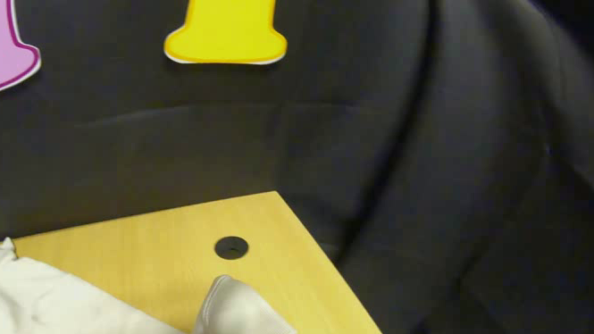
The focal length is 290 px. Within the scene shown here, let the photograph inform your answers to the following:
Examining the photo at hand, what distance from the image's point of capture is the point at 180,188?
474 mm

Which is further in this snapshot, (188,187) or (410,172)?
(410,172)

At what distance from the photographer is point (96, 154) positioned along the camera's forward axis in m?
0.35

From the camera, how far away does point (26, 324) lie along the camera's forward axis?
18.5 centimetres

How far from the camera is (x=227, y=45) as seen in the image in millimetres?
358

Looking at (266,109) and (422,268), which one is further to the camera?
(422,268)

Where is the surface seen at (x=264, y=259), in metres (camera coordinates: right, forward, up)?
(-0.046, 0.416, -0.159)

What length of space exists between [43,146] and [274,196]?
1.430 feet

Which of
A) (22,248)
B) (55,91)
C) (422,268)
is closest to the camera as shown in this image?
(55,91)

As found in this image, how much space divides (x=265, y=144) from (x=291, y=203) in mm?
182

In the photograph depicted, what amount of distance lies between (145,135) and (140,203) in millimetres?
157

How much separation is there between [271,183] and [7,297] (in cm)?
53.5

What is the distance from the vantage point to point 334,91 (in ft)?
1.65

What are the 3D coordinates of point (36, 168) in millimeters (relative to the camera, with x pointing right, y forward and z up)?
(-369, 294, 23)

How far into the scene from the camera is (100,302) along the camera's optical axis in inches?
10.67

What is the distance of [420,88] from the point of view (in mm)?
519

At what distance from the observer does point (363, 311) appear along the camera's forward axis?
0.35 metres

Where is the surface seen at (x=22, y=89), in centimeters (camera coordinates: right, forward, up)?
(-31.5, 22.5, 14.0)

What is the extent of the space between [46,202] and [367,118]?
608mm

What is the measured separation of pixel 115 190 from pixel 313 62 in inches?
15.85

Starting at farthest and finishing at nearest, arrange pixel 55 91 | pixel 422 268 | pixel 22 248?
pixel 422 268 > pixel 22 248 > pixel 55 91

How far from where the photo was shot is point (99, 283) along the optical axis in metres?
0.30

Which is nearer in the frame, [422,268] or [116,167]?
[116,167]
